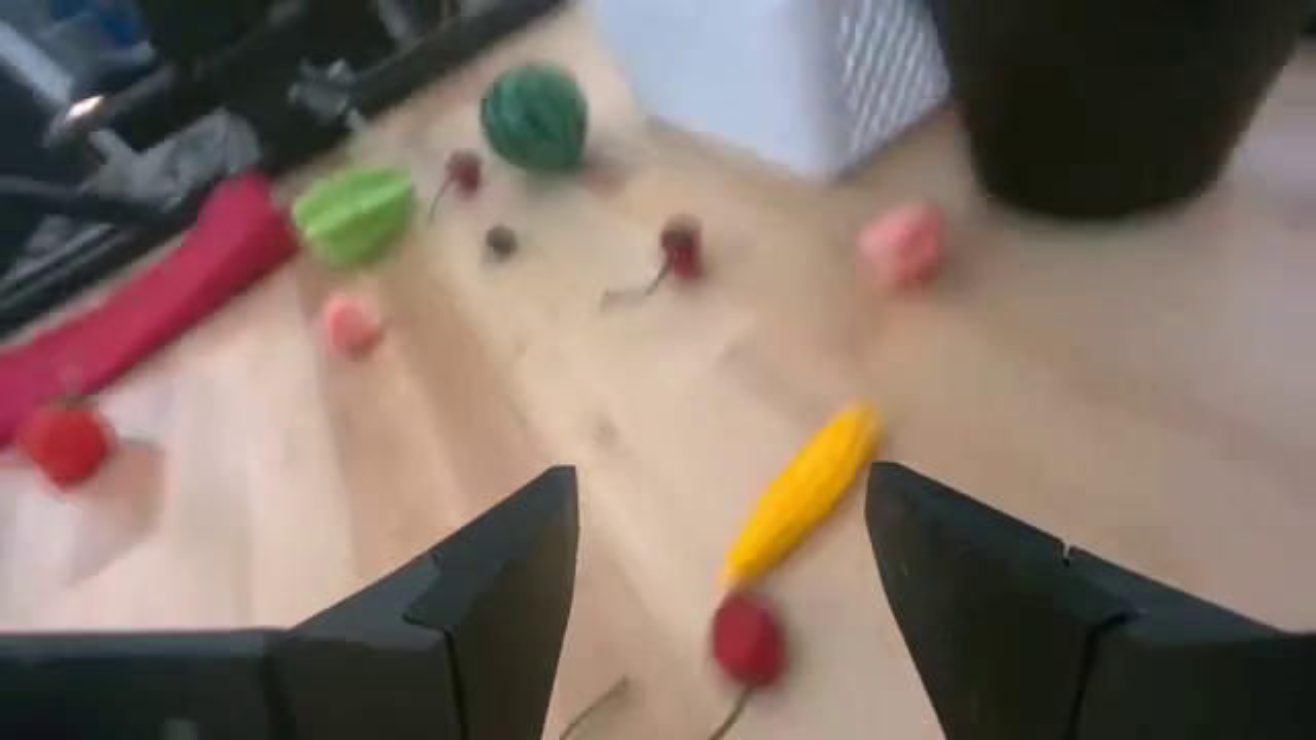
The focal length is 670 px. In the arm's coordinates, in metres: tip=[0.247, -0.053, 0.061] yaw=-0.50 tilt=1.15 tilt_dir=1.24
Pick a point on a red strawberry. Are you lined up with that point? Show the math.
Red strawberry: pixel (66, 438)
Spot straight below the gripper: (818, 666)
Offset right in the picture ≈ -0.365 m
Offset up in the picture ≈ 0.151 m
Picture right, in the arm's axes = (cos(yaw), sin(yaw)) = (cos(-0.50), sin(-0.50)) = (0.878, -0.479)
Picture up, in the arm's axes = (-sin(yaw), cos(yaw)) = (0.479, 0.878)
Move = offset right × picture right + offset up × picture up = -0.365 × (0.878, -0.479) + 0.151 × (0.479, 0.878) = (-0.248, 0.307) m
Goal = tip + move = (0.247, -0.053) + (-0.248, 0.307) = (-0.001, 0.254) m
Distance to move = √((-0.248)² + 0.307²) = 0.395 m
Lined up (within 0.02 m)? 0.395 ≥ 0.02, so no
